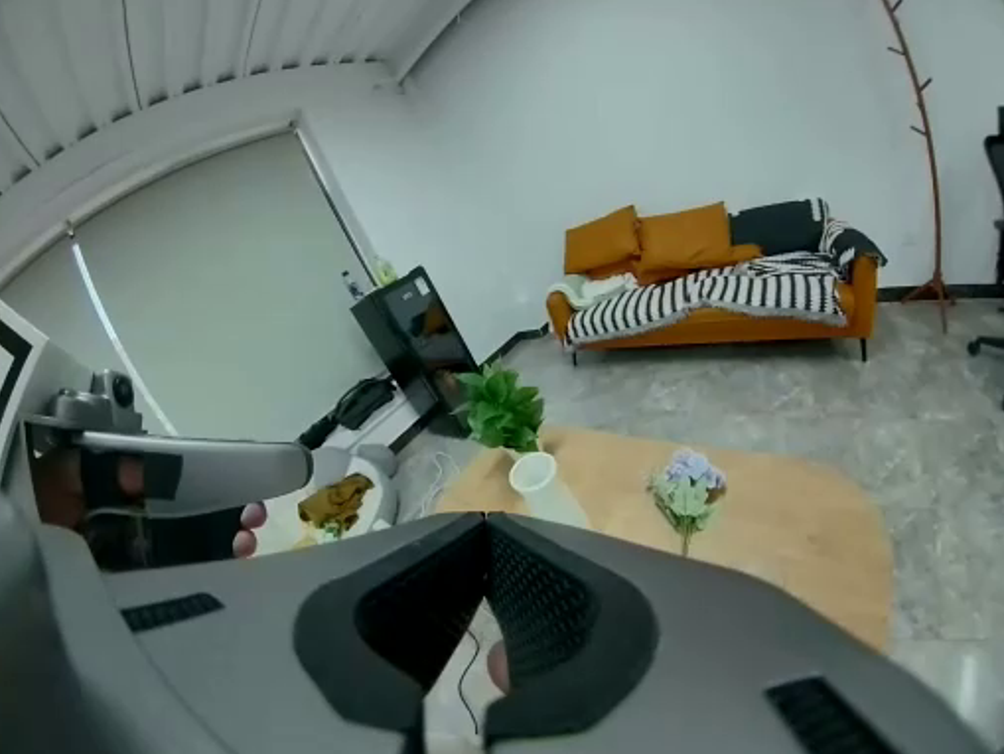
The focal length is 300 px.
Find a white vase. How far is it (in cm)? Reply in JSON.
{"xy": [533, 474], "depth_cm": 48.4}
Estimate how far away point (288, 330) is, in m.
1.816
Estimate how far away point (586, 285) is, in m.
1.879
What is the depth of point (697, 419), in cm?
116.7
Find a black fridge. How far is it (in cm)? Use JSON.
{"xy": [405, 320], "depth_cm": 164.6}
